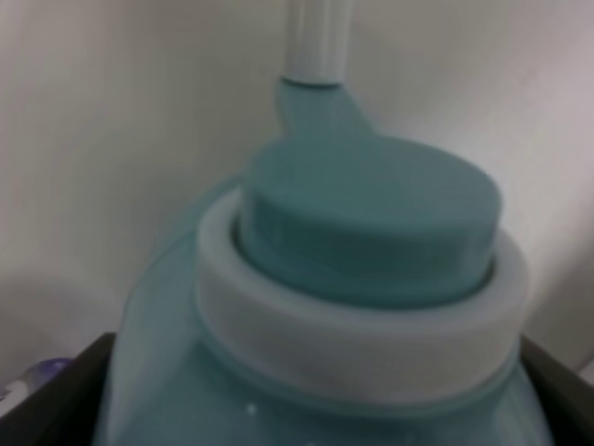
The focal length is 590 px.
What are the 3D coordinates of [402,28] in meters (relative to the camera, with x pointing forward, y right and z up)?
(0.169, 0.030, 0.055)

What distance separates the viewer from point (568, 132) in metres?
0.166

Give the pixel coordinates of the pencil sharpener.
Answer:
(358, 280)

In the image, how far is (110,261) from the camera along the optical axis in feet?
0.704

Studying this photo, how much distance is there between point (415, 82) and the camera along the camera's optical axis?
6.77 inches

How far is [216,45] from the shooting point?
182 millimetres

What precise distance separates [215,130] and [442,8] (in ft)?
0.254

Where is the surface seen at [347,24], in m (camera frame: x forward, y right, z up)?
(0.171, 0.015, 0.057)

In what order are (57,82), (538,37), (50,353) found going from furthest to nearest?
(50,353)
(57,82)
(538,37)

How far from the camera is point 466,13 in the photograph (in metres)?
0.164

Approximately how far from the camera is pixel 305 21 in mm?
173

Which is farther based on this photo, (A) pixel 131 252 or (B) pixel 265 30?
(A) pixel 131 252

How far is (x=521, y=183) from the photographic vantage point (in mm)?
173

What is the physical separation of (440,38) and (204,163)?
0.271ft

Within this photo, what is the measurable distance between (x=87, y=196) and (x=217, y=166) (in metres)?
0.050

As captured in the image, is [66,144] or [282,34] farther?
[66,144]

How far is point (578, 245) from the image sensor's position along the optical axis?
174mm

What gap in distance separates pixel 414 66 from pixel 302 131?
0.143ft
